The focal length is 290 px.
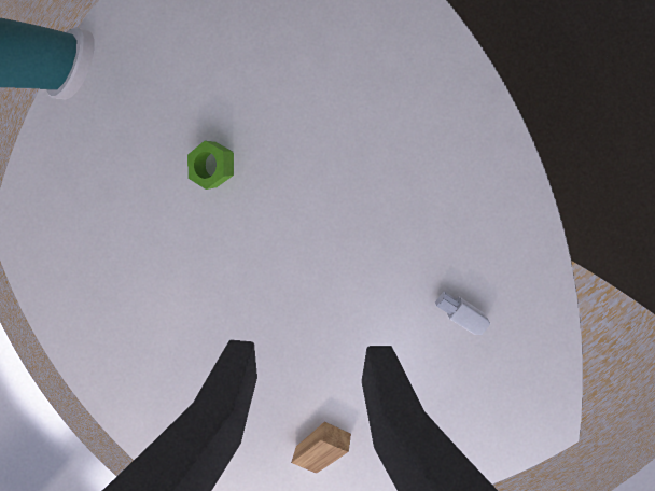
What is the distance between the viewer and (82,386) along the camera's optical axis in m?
0.36

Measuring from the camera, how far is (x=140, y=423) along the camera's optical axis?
13.57 inches

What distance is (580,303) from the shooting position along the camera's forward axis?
87.5 centimetres

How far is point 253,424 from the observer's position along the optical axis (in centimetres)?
28.7

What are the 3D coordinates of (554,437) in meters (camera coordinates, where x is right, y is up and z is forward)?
(0.307, -0.255, 0.240)

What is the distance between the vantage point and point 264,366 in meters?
0.26

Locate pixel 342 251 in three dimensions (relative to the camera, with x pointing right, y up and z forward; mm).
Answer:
(11, -4, 215)

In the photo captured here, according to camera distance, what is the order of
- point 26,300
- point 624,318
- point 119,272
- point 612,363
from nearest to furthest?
1. point 119,272
2. point 26,300
3. point 624,318
4. point 612,363

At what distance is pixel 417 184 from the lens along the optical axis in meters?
0.19

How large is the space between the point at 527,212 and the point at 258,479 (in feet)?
1.59

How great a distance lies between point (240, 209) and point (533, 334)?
0.28 meters

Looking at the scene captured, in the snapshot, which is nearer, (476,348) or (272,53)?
(272,53)

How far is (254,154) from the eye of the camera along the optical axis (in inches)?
8.04

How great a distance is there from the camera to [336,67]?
0.18 m

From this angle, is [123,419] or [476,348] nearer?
[476,348]

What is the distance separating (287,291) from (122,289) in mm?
199

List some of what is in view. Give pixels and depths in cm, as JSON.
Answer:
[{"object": "block", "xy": [321, 448], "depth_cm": 24.6}, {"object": "plug", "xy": [463, 313], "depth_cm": 20.0}, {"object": "nut", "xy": [199, 165], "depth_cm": 20.4}]

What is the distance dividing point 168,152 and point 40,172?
260mm
